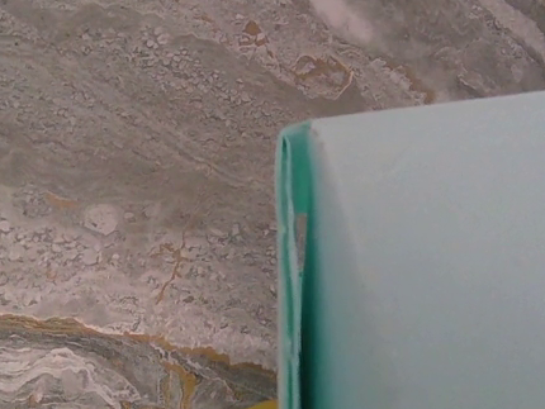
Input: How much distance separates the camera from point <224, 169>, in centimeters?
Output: 17.9 centimeters.
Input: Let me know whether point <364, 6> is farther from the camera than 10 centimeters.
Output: Yes.
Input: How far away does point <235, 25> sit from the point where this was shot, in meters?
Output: 0.184 meters.
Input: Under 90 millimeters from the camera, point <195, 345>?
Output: No.
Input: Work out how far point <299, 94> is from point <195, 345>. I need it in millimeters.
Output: 98 millimeters.
